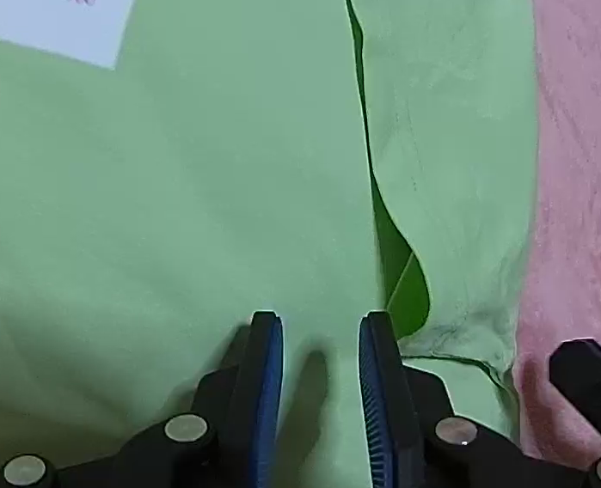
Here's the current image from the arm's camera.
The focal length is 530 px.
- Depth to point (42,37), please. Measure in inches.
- 3.9 inches
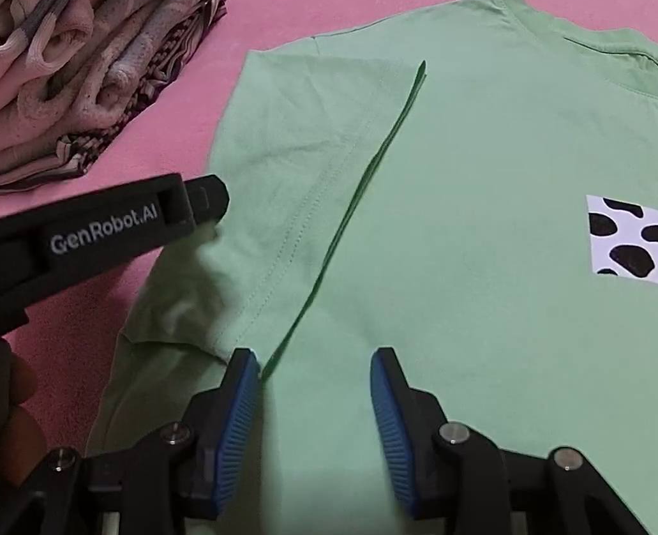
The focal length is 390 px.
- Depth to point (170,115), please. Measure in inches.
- 9.8 inches
